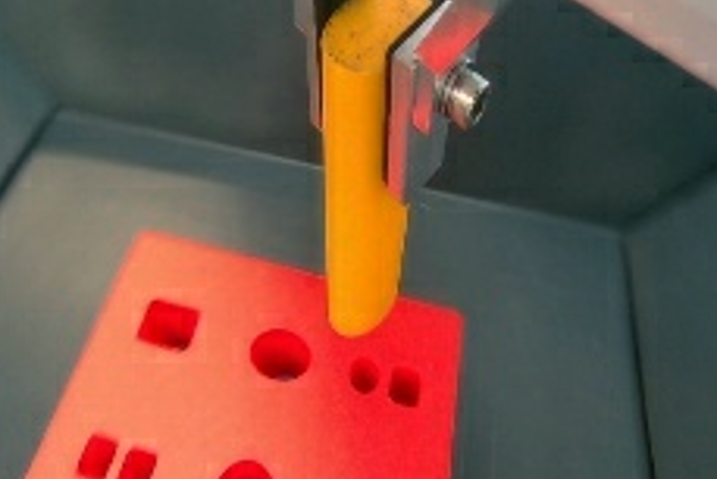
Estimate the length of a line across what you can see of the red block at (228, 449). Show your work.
Actual size ≈ 22.9 cm
Endpoints: (46, 435), (448, 468)
Apparent size = √((448 - 46)² + (468 - 435)²) = 403 px
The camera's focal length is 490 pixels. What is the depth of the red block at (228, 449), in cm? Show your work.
Distance = focal length · actual size / apparent size = 490 · 22.9 / 403 = 27.8 cm
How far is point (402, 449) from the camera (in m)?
0.275
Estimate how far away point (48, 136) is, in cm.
45.6
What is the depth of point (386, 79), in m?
0.121
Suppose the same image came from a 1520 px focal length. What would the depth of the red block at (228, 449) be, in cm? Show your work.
Distance = focal length · actual size / apparent size = 1520 · 22.9 / 403 = 86.4 cm
